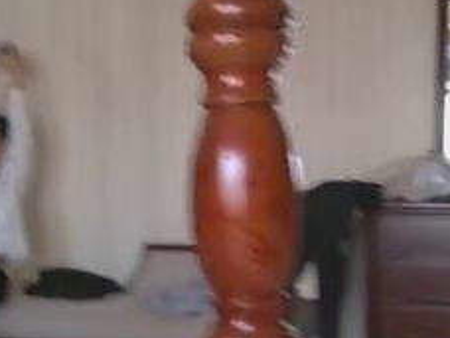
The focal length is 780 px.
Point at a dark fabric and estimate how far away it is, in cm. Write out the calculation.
Pixel: (60, 283)
Opposite edges: (37, 280), (121, 290)
Apparent span = √((121 - 37)² + (290 - 280)²) = 85 px
True span ≈ 41.6 cm
Distance from the camera = focal length × true span / apparent span = 780 × 41.6 / 85 = 381.7 cm
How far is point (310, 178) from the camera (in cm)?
369.4
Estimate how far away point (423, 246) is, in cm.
309.7
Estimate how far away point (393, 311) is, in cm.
315.6
